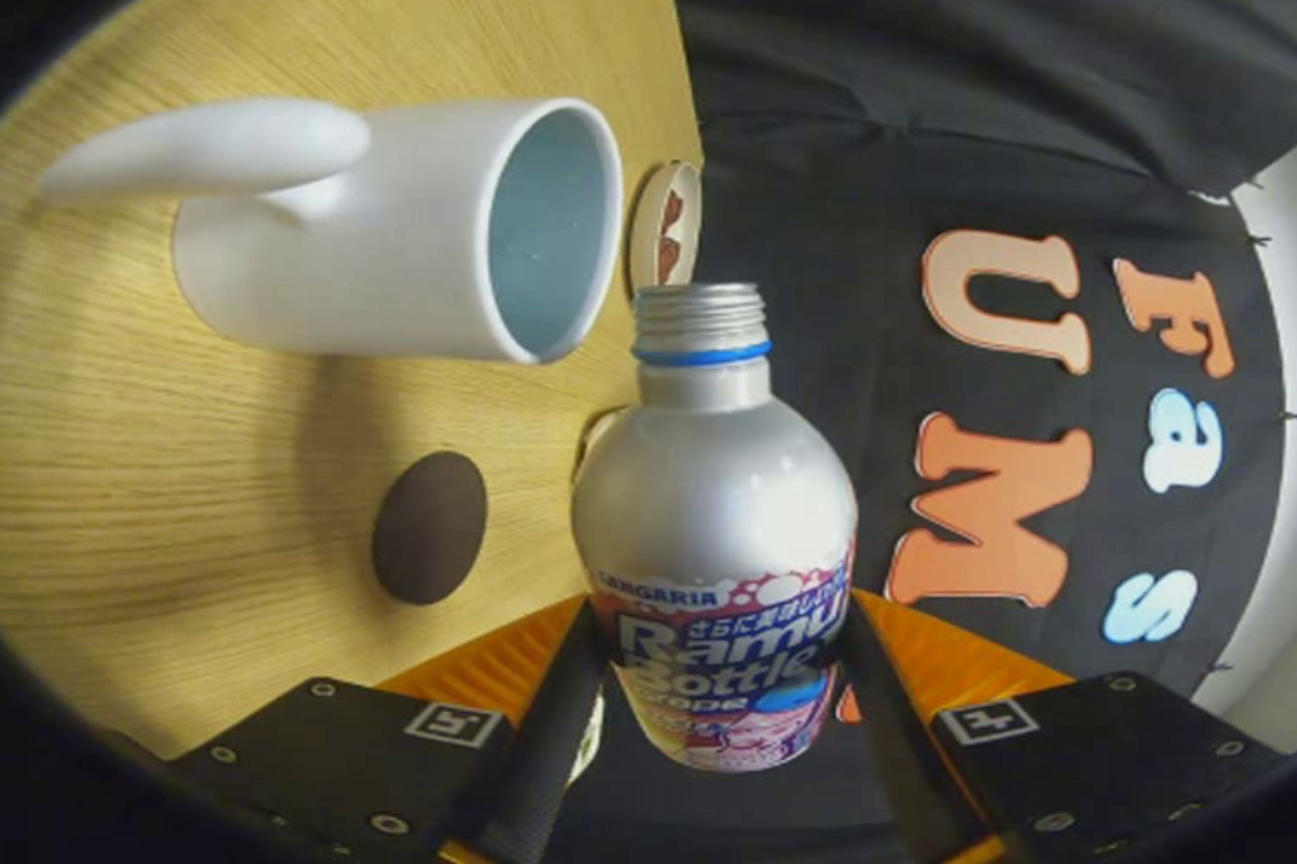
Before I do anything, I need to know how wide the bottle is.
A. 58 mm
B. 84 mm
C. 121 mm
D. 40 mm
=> A
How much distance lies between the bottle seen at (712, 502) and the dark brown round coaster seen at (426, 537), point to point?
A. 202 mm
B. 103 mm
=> A
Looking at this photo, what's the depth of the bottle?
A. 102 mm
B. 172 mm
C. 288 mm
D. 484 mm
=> A
